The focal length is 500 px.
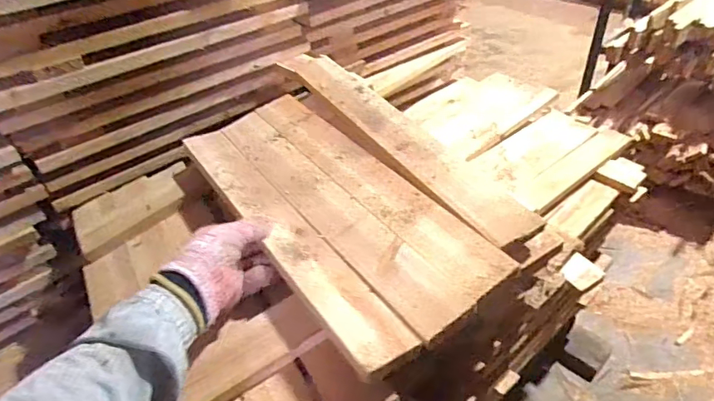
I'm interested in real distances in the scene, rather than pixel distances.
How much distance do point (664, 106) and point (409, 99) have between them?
1.05 meters

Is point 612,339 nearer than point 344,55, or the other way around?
point 344,55

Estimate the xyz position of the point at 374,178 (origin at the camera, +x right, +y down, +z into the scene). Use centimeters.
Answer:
(2.2, -2.8, 62.9)

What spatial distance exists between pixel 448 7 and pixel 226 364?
94.0 centimetres

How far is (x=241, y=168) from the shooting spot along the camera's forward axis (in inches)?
27.06

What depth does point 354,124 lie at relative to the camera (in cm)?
71.0

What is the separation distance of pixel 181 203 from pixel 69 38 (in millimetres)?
255

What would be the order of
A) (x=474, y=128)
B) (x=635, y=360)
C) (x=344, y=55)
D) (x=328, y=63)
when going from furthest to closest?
(x=635, y=360) → (x=474, y=128) → (x=344, y=55) → (x=328, y=63)

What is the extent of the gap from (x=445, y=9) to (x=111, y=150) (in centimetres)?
77.4

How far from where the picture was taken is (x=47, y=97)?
2.050 feet

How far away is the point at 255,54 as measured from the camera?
85.4cm

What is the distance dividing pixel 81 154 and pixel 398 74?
68.8cm

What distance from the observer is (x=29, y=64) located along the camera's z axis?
594 mm

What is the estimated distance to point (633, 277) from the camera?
1689mm

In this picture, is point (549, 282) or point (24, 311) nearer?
point (549, 282)

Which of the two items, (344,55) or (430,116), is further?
(430,116)

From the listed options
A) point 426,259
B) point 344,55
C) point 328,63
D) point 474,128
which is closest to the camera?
point 426,259

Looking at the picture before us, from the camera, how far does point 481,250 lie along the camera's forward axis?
1.684 feet

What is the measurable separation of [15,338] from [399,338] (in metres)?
0.82

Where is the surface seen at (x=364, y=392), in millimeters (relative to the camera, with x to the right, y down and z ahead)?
(7, 203, 530)

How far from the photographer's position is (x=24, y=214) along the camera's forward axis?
81.1cm

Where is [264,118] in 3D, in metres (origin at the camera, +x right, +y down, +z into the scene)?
(-0.140, -0.124, 0.757)

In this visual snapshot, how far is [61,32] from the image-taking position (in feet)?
2.05
